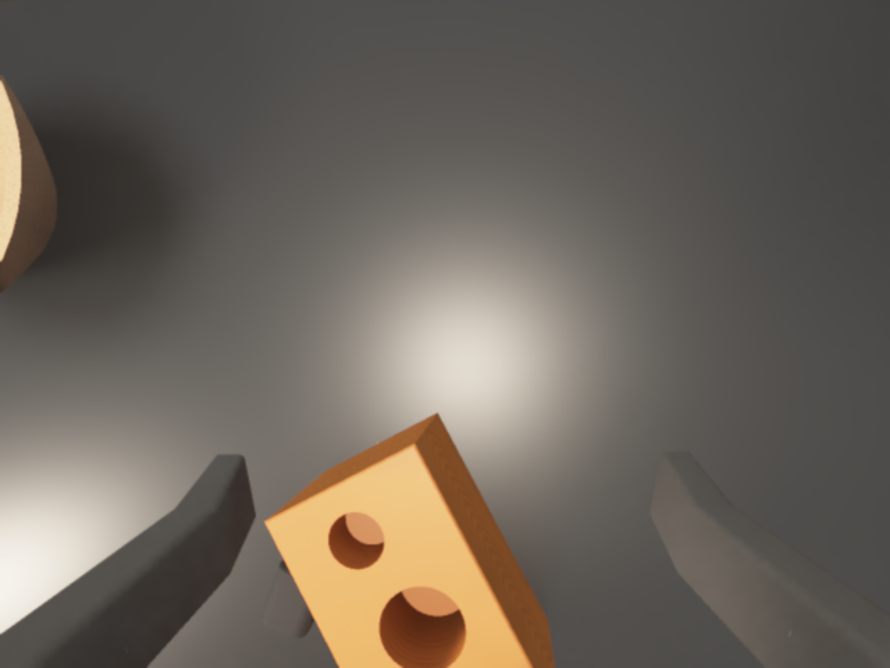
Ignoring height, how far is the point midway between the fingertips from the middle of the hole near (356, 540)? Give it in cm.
3.2 cm
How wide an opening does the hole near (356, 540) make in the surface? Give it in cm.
1.5 cm
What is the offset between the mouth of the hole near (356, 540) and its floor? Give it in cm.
1.7 cm
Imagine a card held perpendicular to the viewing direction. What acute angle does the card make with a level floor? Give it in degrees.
6 deg
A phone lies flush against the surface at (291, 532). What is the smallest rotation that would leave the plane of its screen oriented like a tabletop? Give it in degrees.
0 deg
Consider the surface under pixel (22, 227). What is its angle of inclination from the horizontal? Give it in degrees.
65 deg
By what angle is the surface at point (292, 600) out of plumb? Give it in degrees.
90 deg
